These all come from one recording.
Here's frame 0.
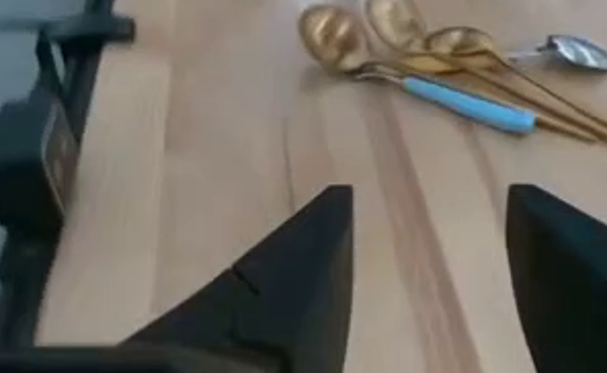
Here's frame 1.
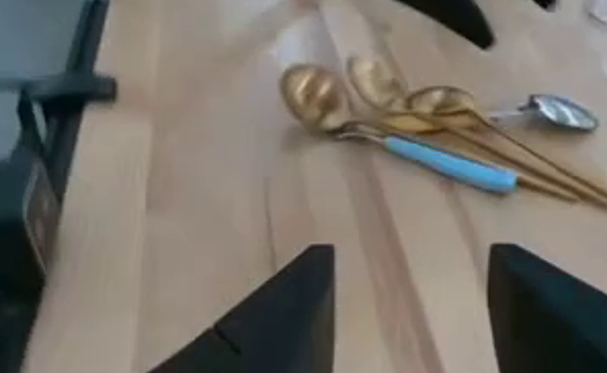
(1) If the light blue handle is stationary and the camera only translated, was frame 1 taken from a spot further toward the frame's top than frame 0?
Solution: Yes.
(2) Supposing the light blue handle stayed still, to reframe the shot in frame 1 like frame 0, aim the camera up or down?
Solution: Down.
